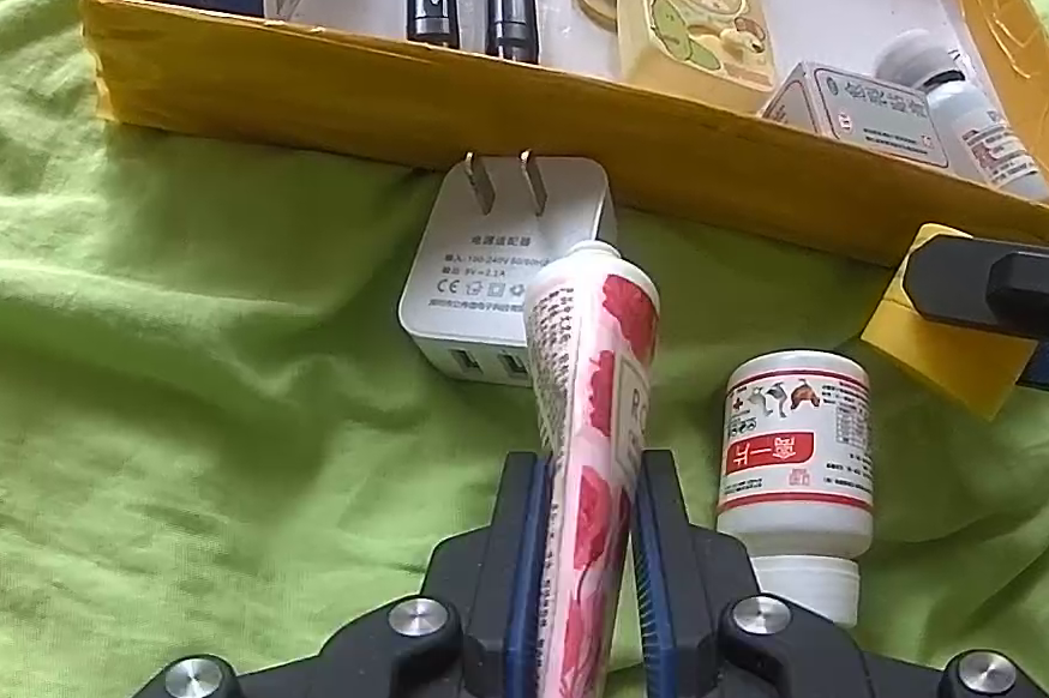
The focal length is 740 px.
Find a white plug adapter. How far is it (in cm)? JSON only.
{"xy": [503, 265], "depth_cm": 15.3}
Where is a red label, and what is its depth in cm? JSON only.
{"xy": [797, 457], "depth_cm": 14.6}
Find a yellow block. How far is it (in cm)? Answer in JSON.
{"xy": [941, 349], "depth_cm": 14.8}
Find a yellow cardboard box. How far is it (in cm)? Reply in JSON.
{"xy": [383, 97], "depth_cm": 15.6}
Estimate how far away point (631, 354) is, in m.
0.110
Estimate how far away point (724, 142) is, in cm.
16.6
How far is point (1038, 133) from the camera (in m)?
0.246
